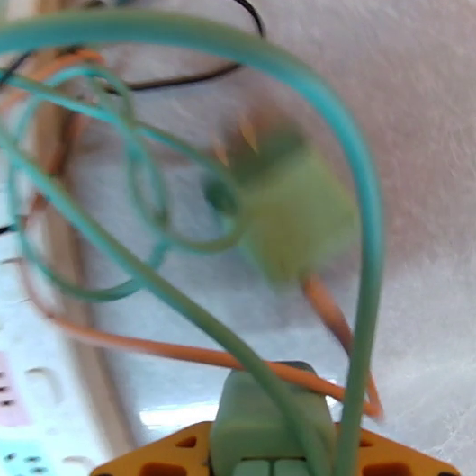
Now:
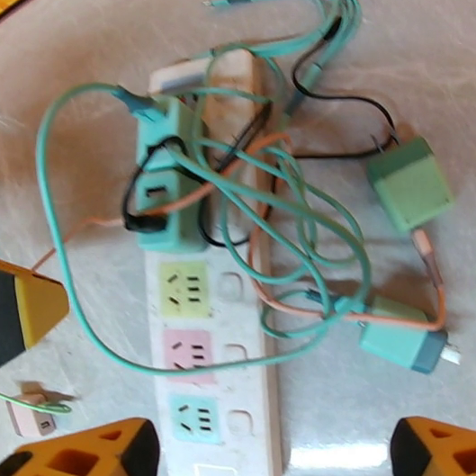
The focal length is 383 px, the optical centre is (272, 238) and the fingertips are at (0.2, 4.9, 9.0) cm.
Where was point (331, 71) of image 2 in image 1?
out of view
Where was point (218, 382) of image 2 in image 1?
[34, 422]
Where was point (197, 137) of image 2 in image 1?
out of view
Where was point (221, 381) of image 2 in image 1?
[38, 421]
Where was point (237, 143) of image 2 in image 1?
[13, 67]
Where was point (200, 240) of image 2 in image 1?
out of view
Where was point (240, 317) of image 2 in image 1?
[34, 325]
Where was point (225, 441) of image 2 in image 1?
out of view
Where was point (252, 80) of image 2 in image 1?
out of view
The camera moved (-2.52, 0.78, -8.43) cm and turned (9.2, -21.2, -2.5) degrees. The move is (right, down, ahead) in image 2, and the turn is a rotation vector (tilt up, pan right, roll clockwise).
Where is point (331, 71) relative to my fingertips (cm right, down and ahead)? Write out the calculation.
Match in image 1: out of view, so can't triangulate
Depth by eye ≈ 24.5 cm
Right of the camera ≈ 4.1 cm
Down from the camera ≈ -11.6 cm
From the fingertips = (right, down, depth) − fingertips = (4.1, -11.6, 24.5) − (0.2, 4.9, 9.0) = (3.9, -16.5, 15.5) cm
Would the fingertips close on that exact spot? no
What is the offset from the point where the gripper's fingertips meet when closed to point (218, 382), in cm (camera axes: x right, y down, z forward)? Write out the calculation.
Match in image 1: (34, 422)
Lens distortion: too large to triangulate
Depth by eye ≈ 21.6 cm
Right of the camera ≈ -3.3 cm
Down from the camera ≈ 8.7 cm
From the fingertips = (right, down, depth) − fingertips = (-3.3, 8.7, 21.6) − (0.2, 4.9, 9.0) = (-3.5, 3.8, 12.6) cm
Would the fingertips close on that exact spot? no
